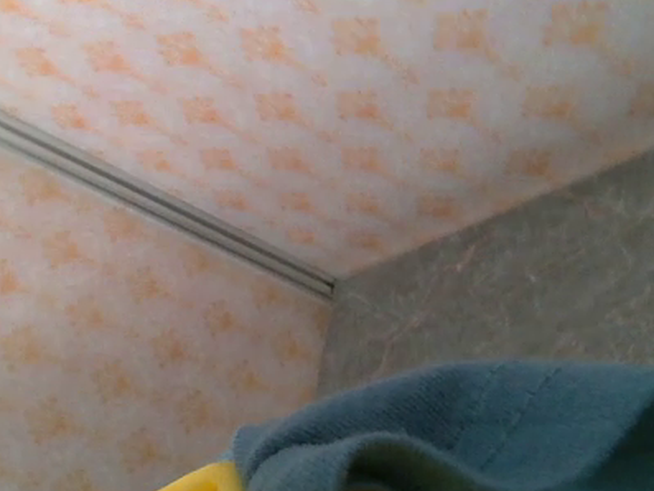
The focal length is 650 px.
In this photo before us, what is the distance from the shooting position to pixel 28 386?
29.55 inches

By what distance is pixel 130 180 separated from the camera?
2.926 feet

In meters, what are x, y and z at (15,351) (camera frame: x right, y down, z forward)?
(-0.381, 0.130, 0.753)

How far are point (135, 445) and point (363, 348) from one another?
32.7cm

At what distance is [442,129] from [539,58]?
13.2 centimetres

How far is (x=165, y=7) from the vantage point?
61.5cm

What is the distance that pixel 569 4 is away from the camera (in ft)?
1.796

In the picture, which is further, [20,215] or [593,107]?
[20,215]

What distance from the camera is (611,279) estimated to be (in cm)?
62.1

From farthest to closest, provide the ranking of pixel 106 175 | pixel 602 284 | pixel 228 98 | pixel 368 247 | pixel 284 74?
pixel 368 247 > pixel 106 175 > pixel 228 98 > pixel 284 74 > pixel 602 284

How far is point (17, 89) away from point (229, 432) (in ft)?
1.751

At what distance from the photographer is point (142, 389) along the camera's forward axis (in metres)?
0.839

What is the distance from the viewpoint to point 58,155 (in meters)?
0.842

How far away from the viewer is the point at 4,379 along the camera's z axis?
735 millimetres

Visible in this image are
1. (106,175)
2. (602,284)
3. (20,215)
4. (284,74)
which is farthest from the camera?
(106,175)

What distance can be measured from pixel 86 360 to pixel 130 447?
126 mm

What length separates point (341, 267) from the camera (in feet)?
3.343

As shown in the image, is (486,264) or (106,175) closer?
(486,264)

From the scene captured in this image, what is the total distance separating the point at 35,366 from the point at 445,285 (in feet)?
1.693

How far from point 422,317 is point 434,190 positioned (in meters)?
0.158

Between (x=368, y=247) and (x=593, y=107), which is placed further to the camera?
(x=368, y=247)

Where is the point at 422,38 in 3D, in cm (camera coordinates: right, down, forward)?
(8.7, -19.0, 60.4)

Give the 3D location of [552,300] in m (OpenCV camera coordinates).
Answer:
(0.224, 0.055, 0.665)
